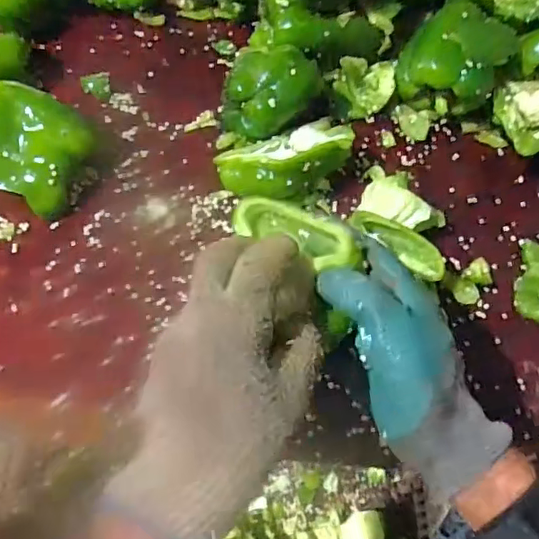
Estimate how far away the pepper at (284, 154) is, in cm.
48.7
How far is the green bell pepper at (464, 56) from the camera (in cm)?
50.2
